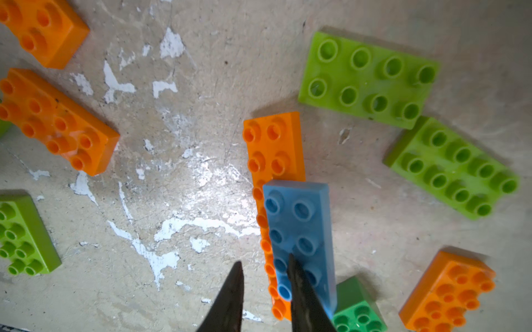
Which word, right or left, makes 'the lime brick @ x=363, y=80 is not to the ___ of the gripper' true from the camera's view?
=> left
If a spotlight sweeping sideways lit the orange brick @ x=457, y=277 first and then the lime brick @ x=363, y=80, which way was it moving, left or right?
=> left
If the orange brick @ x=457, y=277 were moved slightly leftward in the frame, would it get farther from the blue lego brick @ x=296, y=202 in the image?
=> no
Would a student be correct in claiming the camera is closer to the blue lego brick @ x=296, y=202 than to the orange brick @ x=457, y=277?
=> yes
